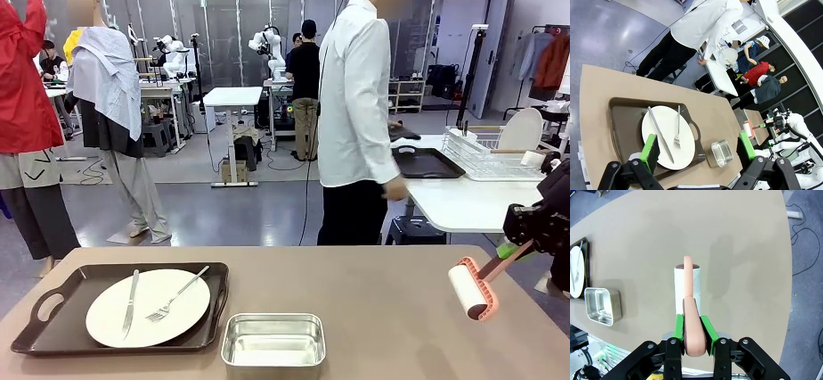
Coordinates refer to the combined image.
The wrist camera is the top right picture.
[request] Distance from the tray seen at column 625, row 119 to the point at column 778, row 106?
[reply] around 4.52 m
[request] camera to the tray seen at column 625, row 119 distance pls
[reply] around 0.43 m
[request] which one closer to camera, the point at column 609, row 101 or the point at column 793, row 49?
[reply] the point at column 609, row 101
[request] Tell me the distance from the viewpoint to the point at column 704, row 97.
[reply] around 0.96 m
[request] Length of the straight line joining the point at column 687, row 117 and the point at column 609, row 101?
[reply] around 0.38 m
